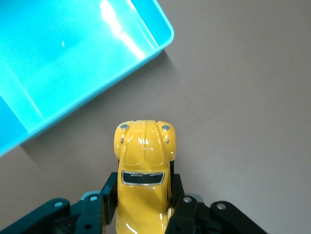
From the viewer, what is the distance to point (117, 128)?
151 mm

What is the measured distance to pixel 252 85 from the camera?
371mm

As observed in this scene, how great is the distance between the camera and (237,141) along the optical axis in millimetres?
385

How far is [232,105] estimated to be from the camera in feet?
1.229

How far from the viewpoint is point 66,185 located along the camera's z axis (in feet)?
1.241

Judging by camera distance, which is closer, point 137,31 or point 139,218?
point 139,218

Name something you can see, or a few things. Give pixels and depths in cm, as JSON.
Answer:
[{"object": "yellow beetle car", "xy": [143, 171], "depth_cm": 13.1}]

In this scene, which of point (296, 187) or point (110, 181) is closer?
point (110, 181)

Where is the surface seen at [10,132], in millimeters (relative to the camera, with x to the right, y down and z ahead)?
(-252, 23, 322)

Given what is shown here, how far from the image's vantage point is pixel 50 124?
13.19 inches

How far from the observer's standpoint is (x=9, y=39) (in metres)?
0.340

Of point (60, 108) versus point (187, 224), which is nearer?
point (187, 224)

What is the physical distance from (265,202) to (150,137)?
39.8 cm

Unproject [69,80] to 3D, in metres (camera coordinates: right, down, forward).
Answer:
(-0.165, -0.072, 0.353)

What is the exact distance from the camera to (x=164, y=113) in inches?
14.57

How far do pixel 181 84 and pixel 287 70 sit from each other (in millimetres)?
212

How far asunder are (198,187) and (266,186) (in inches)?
5.81

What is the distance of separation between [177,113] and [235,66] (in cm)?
14.6
